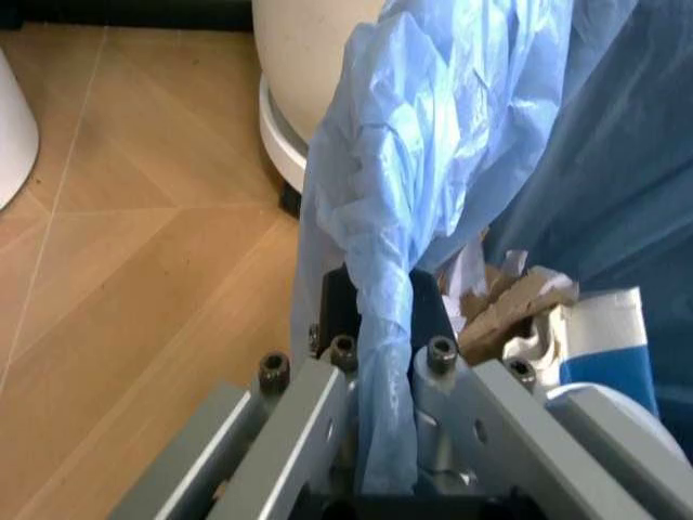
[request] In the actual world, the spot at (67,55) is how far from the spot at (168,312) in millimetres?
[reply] about 565 mm
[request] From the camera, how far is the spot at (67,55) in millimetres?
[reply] about 763 mm
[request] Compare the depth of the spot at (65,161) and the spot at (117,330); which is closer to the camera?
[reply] the spot at (117,330)
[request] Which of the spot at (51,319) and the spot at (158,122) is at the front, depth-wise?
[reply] the spot at (51,319)
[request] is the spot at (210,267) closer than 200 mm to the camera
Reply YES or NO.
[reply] NO
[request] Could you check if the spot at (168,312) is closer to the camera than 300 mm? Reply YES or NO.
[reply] NO
